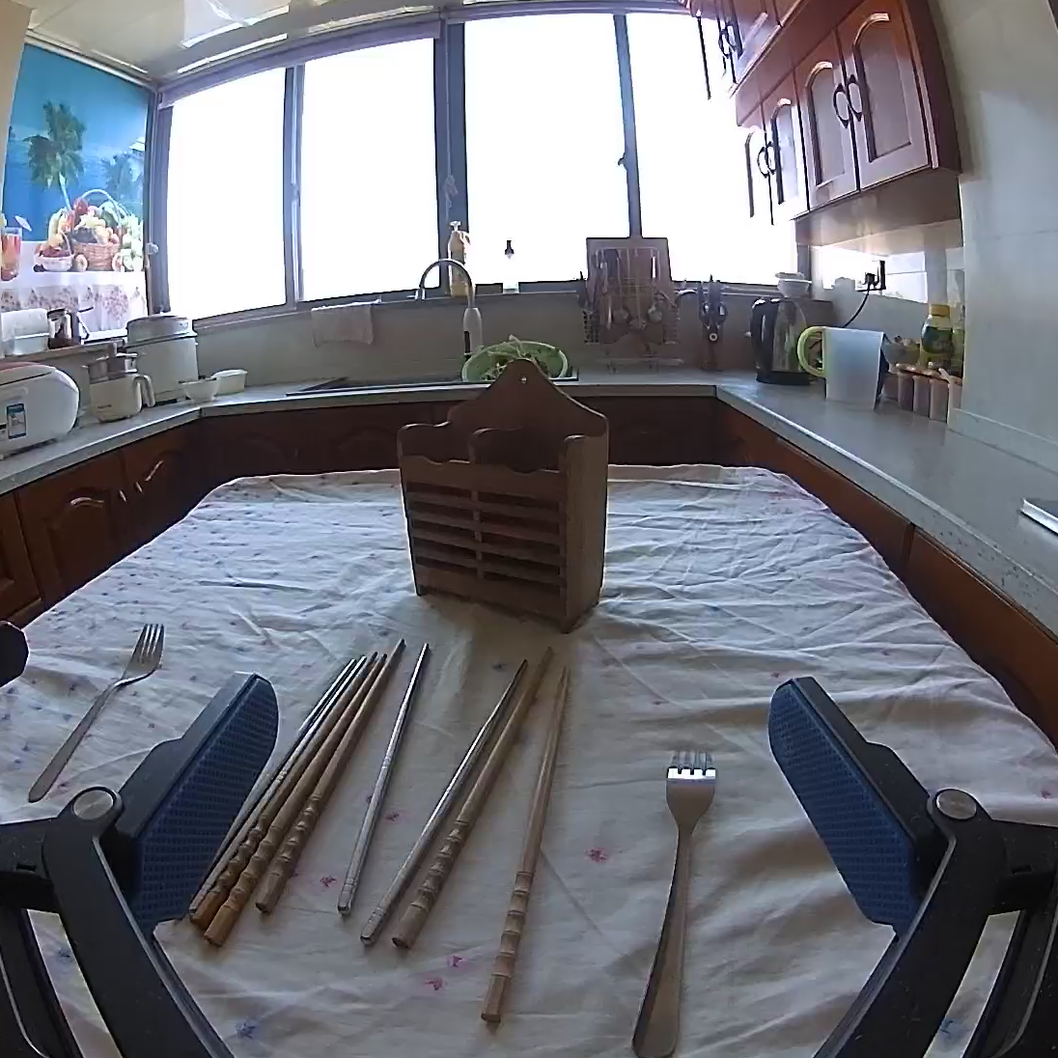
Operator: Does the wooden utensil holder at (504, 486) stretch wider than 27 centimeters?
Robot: No.
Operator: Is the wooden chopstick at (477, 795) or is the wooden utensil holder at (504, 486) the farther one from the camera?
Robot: The wooden utensil holder.
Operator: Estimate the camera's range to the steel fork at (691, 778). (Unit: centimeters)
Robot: 25.5 centimeters.
